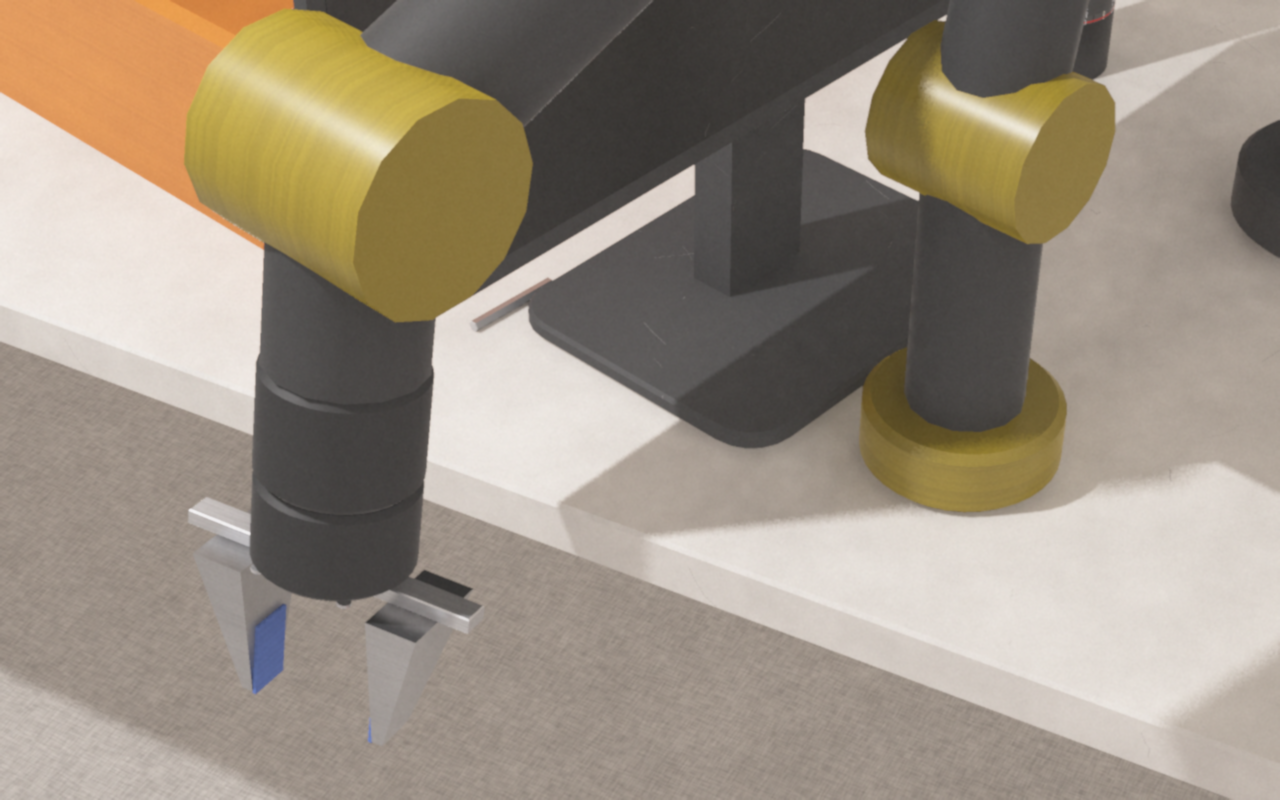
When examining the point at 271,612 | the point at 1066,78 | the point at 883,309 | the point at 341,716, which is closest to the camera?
the point at 271,612

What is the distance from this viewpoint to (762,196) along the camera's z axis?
1181 mm

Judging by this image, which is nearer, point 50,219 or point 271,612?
point 271,612

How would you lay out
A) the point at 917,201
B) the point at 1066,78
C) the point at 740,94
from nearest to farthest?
the point at 1066,78 < the point at 740,94 < the point at 917,201

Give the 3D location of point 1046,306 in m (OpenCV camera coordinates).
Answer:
(0.210, -0.048, 1.207)

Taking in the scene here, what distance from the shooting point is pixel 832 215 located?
49.48 inches

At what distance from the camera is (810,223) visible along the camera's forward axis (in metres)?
1.251

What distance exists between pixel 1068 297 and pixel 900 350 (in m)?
0.137

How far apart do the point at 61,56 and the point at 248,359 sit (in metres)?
0.251

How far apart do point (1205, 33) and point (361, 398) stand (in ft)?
2.773

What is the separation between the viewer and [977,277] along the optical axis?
101.9 centimetres

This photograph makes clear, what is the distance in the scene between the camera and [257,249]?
1.255 metres

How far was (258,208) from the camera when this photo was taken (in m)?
0.702

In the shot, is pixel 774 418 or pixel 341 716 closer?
pixel 774 418

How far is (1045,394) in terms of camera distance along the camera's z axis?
1094 mm

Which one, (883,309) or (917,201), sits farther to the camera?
(917,201)

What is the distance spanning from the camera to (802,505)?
1.088 meters

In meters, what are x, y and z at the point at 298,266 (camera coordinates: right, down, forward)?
(-0.104, -0.041, 0.713)

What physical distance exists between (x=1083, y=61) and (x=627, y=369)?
38.9 cm

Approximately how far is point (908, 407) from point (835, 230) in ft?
0.606

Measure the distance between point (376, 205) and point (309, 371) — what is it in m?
0.075

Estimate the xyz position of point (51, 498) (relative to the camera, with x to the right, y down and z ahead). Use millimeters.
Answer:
(-523, 88, 2074)

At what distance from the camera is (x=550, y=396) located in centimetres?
115.4
